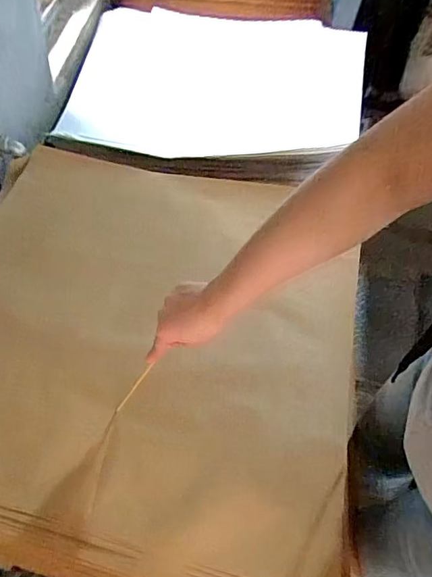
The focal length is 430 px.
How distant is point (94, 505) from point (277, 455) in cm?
27.1

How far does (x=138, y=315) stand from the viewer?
2.470 feet

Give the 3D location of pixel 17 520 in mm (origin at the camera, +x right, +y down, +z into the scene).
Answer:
(-257, 302, 479)

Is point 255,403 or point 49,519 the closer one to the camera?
point 49,519

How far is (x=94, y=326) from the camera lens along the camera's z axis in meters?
0.72

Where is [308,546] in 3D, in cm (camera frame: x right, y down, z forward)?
(11.8, 33.5, 52.3)

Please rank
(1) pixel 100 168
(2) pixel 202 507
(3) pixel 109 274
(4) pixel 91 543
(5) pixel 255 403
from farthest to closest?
(1) pixel 100 168 > (3) pixel 109 274 > (5) pixel 255 403 > (2) pixel 202 507 > (4) pixel 91 543

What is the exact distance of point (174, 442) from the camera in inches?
23.10

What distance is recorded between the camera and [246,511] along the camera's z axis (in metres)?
0.54

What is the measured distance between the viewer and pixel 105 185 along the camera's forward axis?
91.1 centimetres

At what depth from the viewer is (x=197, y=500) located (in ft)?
1.77

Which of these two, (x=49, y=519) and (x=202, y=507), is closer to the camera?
(x=49, y=519)

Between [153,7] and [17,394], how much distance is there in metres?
1.37

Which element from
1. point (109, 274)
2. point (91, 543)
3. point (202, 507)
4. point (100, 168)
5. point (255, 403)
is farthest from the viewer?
point (100, 168)

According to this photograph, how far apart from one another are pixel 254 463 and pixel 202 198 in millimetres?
561

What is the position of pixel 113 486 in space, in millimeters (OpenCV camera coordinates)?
(-137, 269, 525)

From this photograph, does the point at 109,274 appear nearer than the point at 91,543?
No

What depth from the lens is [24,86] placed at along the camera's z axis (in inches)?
42.02

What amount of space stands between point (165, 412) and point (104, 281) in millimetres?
312

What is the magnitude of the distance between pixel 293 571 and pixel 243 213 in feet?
2.16

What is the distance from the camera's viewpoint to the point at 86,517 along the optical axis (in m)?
0.49

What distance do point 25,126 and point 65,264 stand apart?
1.520 feet

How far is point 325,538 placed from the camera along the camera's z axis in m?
0.53
